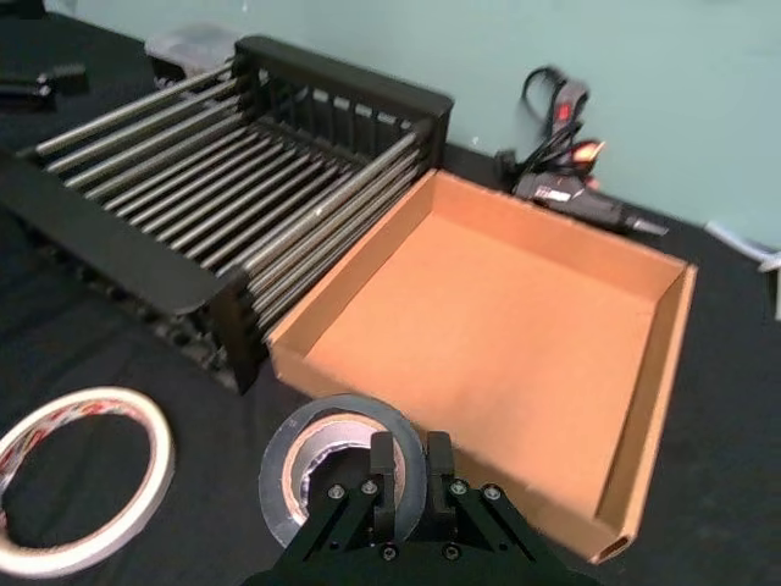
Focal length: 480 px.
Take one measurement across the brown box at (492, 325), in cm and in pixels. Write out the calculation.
Physical span ≈ 20.4 cm
Endpoints: (355, 245), (662, 426)
Span in the image = √((662 − 355)² + (426 − 245)²) = 356 px
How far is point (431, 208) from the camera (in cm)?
40.6
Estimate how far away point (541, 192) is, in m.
0.398
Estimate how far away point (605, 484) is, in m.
0.257
